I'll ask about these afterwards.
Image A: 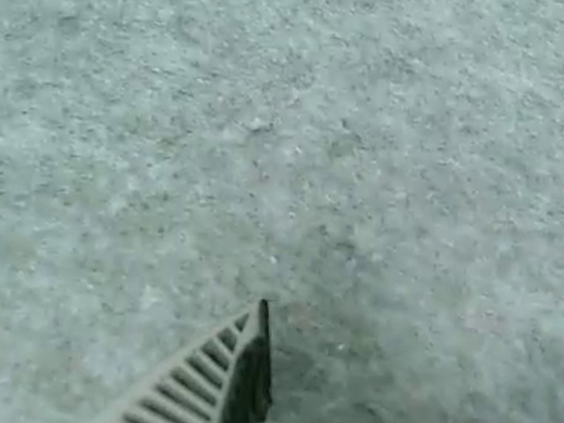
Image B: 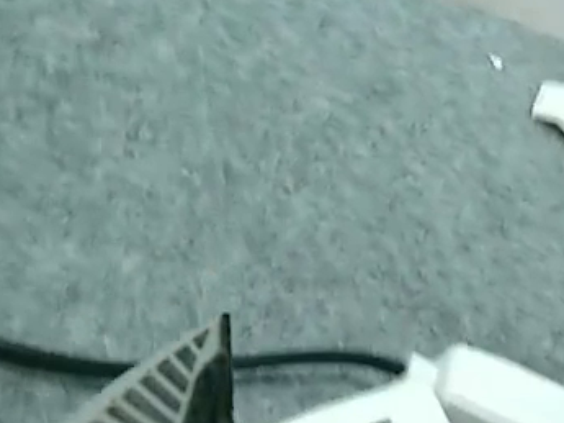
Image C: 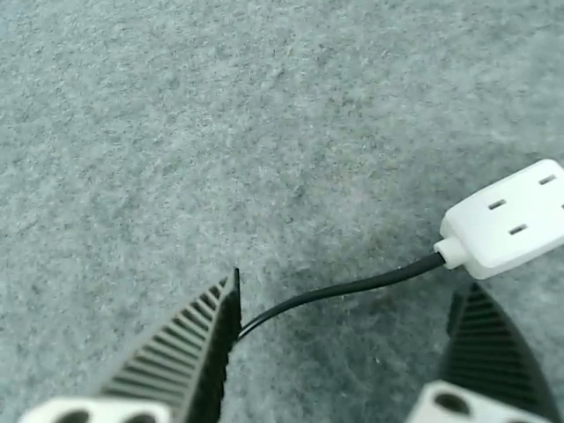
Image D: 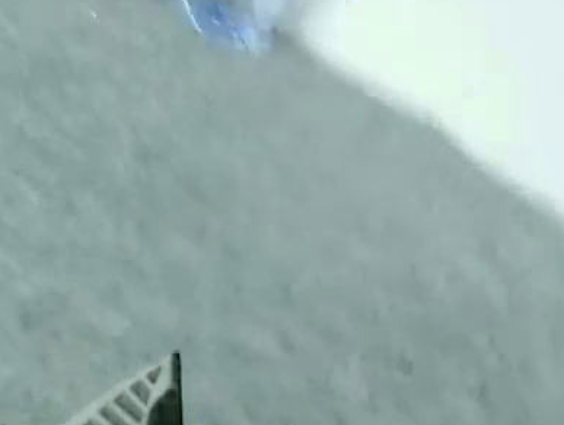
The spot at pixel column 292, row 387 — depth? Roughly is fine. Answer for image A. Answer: The spot at pixel column 292, row 387 sits about 17 centimeters away.
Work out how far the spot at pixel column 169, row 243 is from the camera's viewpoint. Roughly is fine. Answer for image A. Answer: About 19 centimeters from the camera.
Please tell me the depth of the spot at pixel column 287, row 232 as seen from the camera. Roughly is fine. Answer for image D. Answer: Its depth is about 28 centimeters.
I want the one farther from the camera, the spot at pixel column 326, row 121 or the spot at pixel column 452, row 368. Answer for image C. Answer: That would be the spot at pixel column 326, row 121.
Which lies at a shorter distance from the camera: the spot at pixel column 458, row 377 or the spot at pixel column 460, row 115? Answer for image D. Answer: The spot at pixel column 458, row 377 is closer to the camera.
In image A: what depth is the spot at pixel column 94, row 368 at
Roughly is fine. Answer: Roughly 16 centimeters.
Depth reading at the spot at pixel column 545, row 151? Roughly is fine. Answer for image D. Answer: About 41 centimeters.
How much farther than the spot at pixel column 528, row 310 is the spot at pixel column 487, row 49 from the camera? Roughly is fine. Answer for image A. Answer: Estimated 7 centimeters.
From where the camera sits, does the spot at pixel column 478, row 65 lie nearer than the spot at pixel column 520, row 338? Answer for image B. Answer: No
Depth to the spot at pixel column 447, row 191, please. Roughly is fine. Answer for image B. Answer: Roughly 28 centimeters from the viewpoint.
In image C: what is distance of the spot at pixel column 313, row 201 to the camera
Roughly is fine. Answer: Approximately 19 centimeters.
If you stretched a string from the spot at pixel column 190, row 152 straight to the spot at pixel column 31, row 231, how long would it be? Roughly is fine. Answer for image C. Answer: Looks like 10 centimeters.
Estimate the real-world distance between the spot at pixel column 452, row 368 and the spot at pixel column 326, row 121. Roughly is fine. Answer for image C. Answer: Roughly 15 centimeters.
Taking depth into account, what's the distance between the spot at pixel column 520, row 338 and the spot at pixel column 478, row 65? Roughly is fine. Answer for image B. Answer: approx 16 centimeters
